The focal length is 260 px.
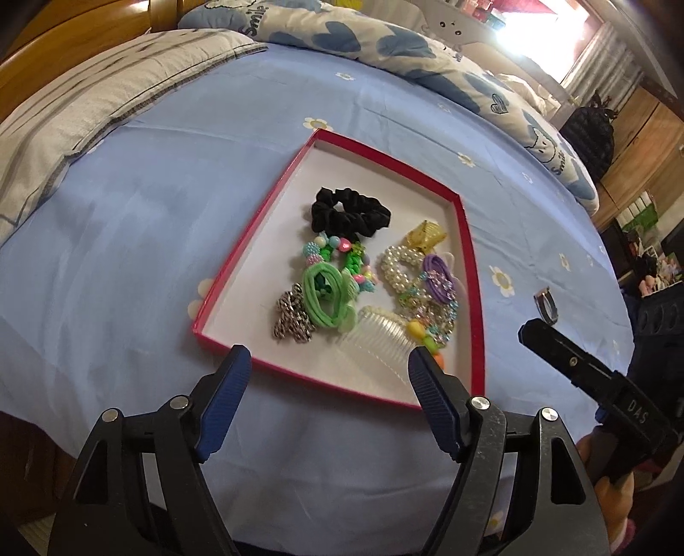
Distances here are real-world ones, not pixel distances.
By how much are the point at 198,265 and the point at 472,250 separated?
27.1 centimetres

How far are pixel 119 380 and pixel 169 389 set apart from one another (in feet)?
0.13

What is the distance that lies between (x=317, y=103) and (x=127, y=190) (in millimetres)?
338

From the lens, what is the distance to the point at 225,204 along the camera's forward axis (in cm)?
22.1

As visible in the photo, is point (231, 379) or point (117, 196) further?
point (117, 196)

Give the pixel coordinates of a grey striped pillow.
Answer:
[85,111]

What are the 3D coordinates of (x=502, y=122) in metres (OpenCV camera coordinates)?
(0.616, -0.569, 0.665)

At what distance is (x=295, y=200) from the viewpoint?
0.25 meters

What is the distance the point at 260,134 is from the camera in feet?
0.96

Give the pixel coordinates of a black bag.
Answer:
(592,132)

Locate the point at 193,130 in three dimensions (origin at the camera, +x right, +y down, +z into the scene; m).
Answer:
(-0.177, -0.195, 0.266)

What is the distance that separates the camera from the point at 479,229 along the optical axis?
339mm

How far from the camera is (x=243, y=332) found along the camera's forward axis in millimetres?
169

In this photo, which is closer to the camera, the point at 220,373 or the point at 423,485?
the point at 220,373

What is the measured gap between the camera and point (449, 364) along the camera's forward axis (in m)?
0.21

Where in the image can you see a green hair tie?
[326,299]

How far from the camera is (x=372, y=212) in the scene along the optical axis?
0.750 feet

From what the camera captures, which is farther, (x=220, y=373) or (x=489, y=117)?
(x=489, y=117)

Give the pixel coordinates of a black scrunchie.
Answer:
(348, 211)

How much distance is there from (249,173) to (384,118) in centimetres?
31.9

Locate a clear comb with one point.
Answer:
(378,334)

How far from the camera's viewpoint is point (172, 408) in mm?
66

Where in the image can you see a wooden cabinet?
(641, 141)
